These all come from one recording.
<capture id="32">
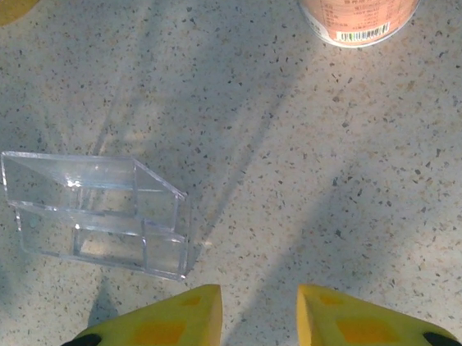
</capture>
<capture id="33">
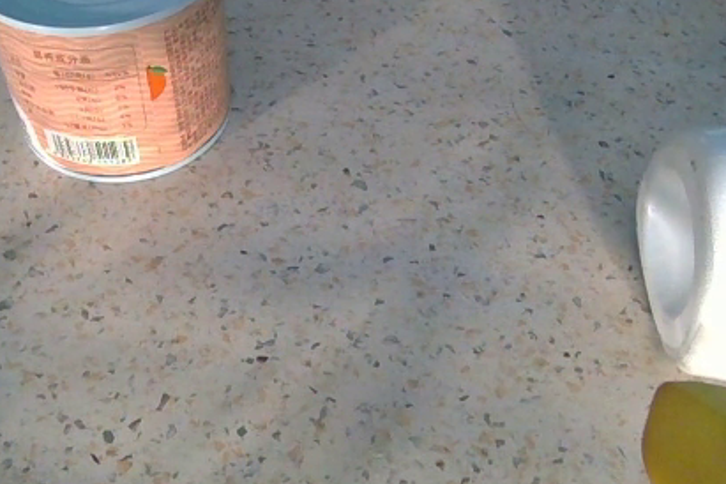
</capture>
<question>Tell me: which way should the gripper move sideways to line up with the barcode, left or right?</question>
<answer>left</answer>
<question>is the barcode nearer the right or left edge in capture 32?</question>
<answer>right</answer>
